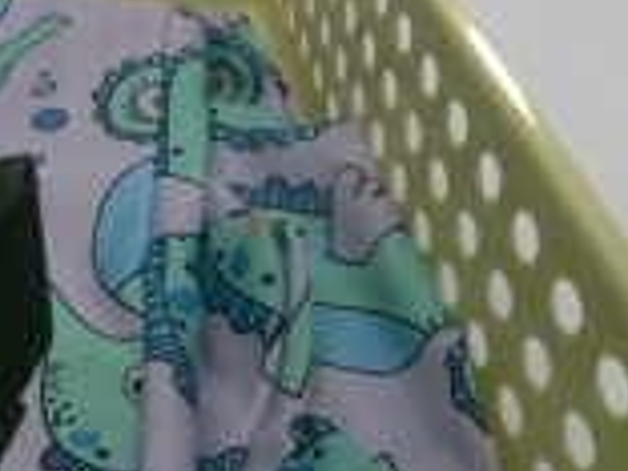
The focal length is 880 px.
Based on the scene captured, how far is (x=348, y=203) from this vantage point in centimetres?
20.0

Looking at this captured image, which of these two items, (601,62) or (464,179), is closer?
(464,179)

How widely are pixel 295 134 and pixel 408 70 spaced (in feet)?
0.134

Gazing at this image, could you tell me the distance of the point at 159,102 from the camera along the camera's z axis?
22.5 centimetres

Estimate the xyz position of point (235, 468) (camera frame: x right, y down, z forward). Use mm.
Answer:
(-15, 43, 170)

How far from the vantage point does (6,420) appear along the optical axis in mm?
85

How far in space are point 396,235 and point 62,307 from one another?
7.1 cm

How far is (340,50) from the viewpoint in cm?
22.8

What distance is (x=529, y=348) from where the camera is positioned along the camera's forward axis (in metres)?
0.154

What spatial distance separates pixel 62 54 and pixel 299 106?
0.072 m

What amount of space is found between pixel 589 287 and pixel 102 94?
0.139m

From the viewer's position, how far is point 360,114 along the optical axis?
8.57 inches

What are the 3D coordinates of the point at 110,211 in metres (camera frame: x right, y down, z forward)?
(-0.046, -0.006, 0.199)

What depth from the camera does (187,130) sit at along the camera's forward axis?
22.0cm

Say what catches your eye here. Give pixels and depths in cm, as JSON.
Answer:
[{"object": "cloth", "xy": [223, 324], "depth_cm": 18.6}, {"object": "basket", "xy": [444, 183], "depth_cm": 17.8}]

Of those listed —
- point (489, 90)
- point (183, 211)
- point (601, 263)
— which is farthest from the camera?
point (183, 211)

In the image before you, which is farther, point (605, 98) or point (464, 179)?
point (605, 98)

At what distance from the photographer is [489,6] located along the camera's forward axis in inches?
12.66
